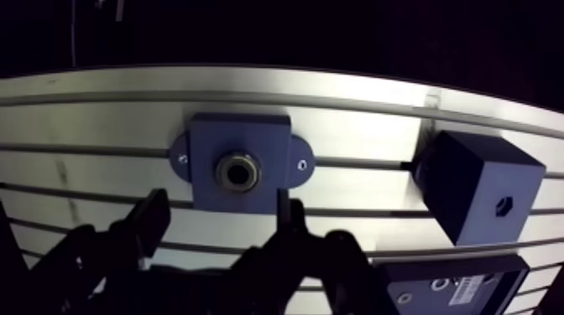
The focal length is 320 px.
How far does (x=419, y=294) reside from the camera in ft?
1.09

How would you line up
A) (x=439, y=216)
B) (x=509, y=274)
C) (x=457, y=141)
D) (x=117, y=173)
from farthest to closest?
(x=509, y=274) > (x=117, y=173) > (x=439, y=216) > (x=457, y=141)

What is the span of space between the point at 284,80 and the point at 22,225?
356mm

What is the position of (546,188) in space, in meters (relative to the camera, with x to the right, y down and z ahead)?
(0.319, 0.027, 0.284)

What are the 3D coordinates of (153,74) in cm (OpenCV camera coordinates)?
(-10.0, -7.3, 23.5)

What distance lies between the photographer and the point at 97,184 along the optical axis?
27.5 centimetres

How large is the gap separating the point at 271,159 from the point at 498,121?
0.728ft

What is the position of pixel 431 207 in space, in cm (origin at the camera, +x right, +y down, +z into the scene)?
(13.6, 3.7, 26.2)

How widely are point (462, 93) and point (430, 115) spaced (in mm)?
35

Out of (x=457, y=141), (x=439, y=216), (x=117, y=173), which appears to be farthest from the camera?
(x=117, y=173)

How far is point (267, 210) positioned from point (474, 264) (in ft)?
0.83

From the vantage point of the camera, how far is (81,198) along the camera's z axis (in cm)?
28.3

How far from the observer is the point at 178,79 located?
238mm

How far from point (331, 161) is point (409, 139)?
0.233 ft

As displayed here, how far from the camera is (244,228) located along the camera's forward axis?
295 millimetres

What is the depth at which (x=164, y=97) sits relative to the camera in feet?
0.82

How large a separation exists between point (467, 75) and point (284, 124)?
0.88m

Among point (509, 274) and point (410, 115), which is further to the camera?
point (509, 274)

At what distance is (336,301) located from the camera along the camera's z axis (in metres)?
0.11

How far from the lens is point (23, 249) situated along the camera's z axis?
1.033 feet

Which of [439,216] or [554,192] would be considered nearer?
[439,216]

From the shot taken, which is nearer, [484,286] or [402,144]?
[402,144]

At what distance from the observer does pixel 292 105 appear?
0.25 metres
